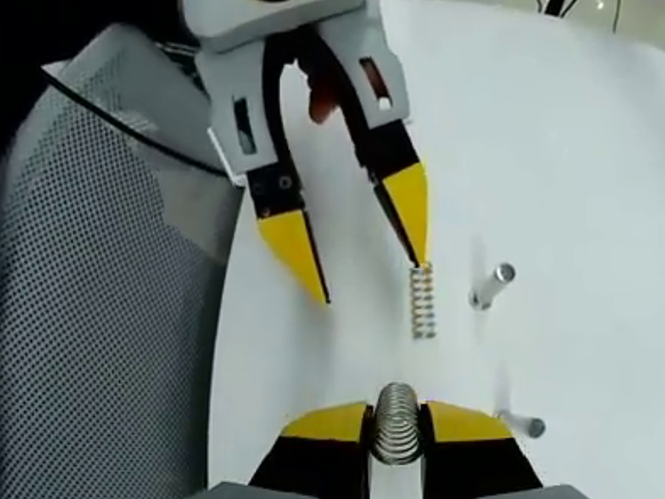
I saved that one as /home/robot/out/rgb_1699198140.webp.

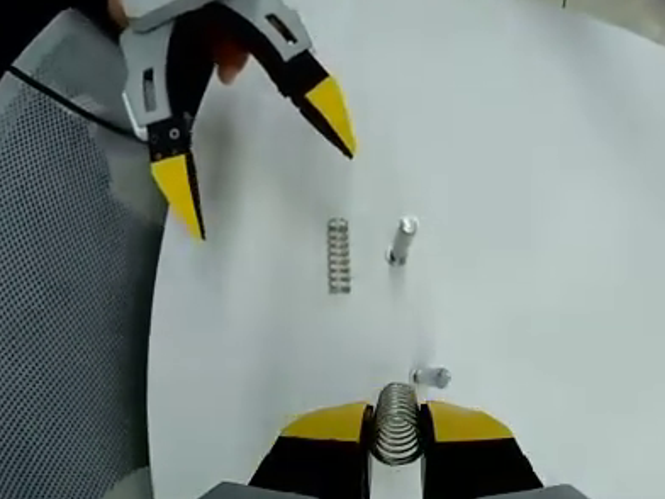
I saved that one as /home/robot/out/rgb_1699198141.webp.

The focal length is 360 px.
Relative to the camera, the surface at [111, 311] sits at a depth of 25.6 cm.
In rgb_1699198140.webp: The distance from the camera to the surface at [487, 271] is 24.2 cm.
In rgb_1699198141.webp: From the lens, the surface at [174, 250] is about 26.8 cm away.
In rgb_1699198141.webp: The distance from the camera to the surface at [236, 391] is 22.8 cm.
